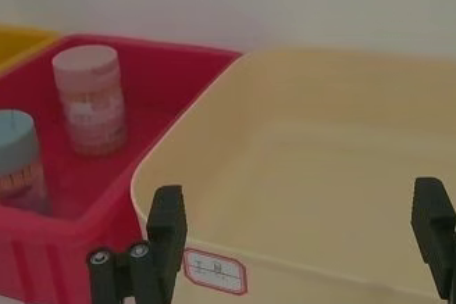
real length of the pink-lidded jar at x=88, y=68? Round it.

About 9 centimetres, I think.

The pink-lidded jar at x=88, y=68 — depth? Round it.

Somewhere near 41 centimetres.

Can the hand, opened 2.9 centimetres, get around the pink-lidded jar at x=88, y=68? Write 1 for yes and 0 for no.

0

